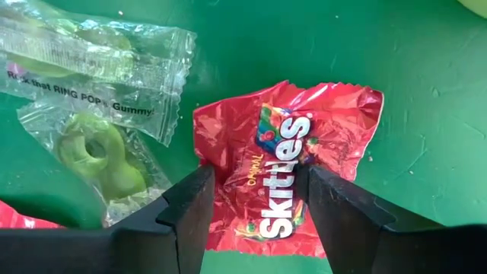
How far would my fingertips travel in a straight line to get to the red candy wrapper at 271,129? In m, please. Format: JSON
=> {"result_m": 0.022}
